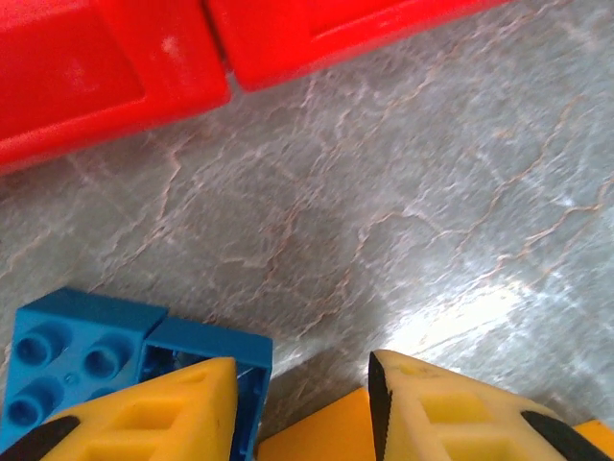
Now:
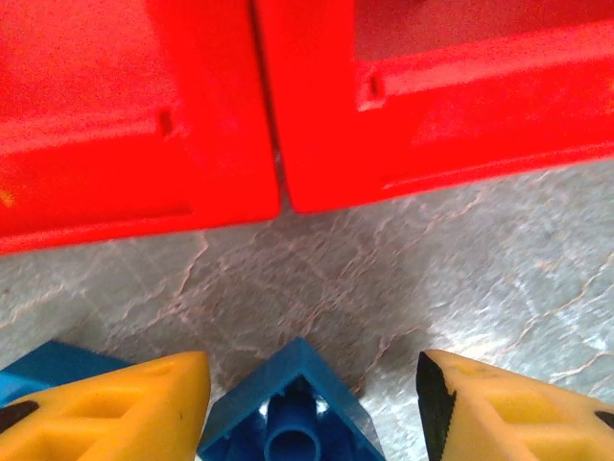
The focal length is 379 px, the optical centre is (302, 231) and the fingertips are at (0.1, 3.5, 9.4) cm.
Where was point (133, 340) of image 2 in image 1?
[127, 269]
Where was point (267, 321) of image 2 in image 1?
[248, 230]
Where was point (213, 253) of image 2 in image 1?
[186, 172]
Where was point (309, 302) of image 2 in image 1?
[285, 204]
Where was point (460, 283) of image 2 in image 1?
[425, 164]
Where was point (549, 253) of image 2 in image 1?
[504, 120]
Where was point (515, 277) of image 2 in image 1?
[476, 149]
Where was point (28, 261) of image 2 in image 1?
[13, 211]
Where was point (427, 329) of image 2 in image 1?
[401, 214]
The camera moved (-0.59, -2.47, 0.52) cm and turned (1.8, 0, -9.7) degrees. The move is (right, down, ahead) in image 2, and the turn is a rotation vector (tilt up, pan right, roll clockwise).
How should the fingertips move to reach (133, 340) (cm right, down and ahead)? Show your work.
In image 1: (127, 269)
Lens distortion: small
Corrected for the turn = (127, 269) rotated by (-1.8, 0, 9.7) degrees = (122, 251)
Parallax in y = 251 − 340 = -89 px
Pixels from centre = 251 − 231 = 20 px
Depth = (focal length × move down − pixels from centre × move ahead) ÷ parallax = (379 × (-2.47) − 20 × 0.52) ÷ (-89) = (-936.13 − 10.4) ÷ (-89) = -946.53 ÷ (-89) = 10.6 cm
Right of the camera = (x − centre x) × depth ÷ focal length = (133 − 302) × 10.6 ÷ 379 = -4.7 cm
Down from the camera = (y − centre y) × depth ÷ focal length = (340 − 231) × 10.6 ÷ 379 = 3.0 cm
Offset = (right, down, depth) − fingertips = (-4.7, 3.0, 10.6) − (0.1, 3.5, 9.4) = (-4.8, -0.5, 1.2) cm
Would the fingertips close on that exact spot? maybe
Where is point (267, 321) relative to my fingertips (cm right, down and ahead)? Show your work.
In image 1: (248, 230)
Lens distortion: small
Corrected for the turn = (248, 230) rotated by (-1.8, 0, 9.7) degrees = (248, 233)
Parallax in y = 233 − 321 = -88 px
Pixels from centre = 233 − 231 = 2 px
Depth = (focal length × move down − pixels from centre × move ahead) ÷ parallax = (379 × (-2.47) − 2 × 0.52) ÷ (-88) = (-936.13 − 1.04) ÷ (-88) = -937.17 ÷ (-88) = 10.6 cm
Right of the camera = (x − centre x) × depth ÷ focal length = (267 − 302) × 10.6 ÷ 379 = -1.0 cm
Down from the camera = (y − centre y) × depth ÷ focal length = (321 − 231) × 10.6 ÷ 379 = 2.5 cm
Offset = (right, down, depth) − fingertips = (-1.0, 2.5, 10.6) − (0.1, 3.5, 9.4) = (-1.1, -1.0, 1.2) cm
Would the fingertips close on that exact spot? no
